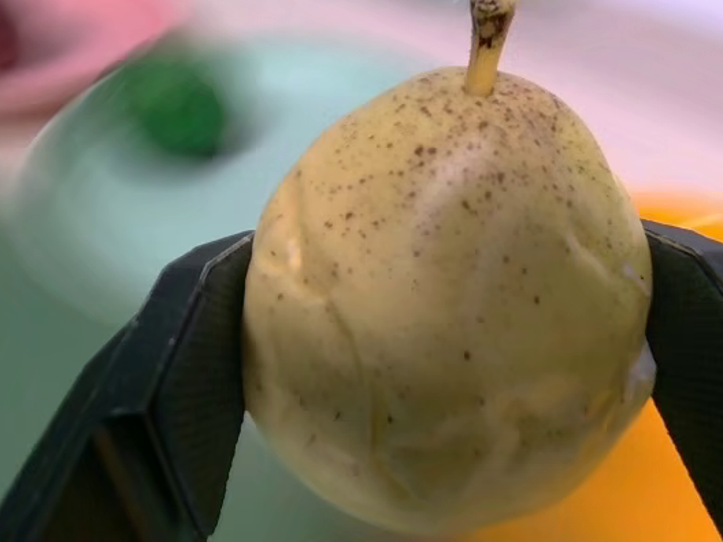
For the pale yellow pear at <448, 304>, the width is 64 millimeters.
